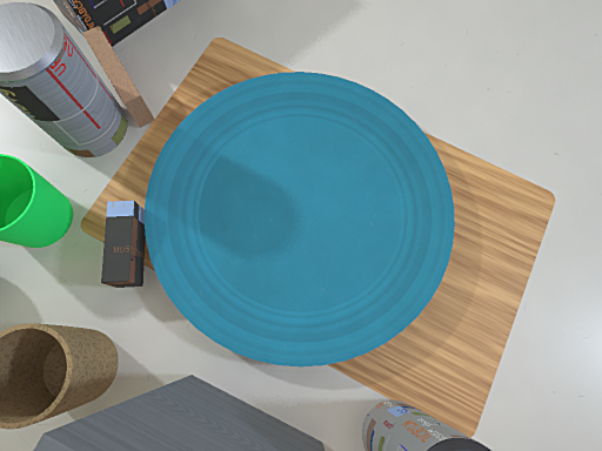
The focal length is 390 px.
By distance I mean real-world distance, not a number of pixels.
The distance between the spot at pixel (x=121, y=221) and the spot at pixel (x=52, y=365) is 12.9 cm.
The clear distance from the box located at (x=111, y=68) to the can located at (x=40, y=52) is 0.5 cm.
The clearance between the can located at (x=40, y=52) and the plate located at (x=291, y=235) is 4.7 cm.
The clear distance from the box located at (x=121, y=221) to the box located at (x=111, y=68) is 8.8 cm.
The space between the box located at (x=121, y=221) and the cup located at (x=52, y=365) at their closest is 3.7 cm.
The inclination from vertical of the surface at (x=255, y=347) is 65°.
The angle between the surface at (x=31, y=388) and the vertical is 2°.
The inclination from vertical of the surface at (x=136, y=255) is 0°.
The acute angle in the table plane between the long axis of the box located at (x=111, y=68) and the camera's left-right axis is 58°.
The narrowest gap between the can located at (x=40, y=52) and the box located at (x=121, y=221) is 6.1 cm.
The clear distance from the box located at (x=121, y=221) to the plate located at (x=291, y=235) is 0.5 cm.
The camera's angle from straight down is 16°.
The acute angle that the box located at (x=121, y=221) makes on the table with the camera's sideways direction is 86°.
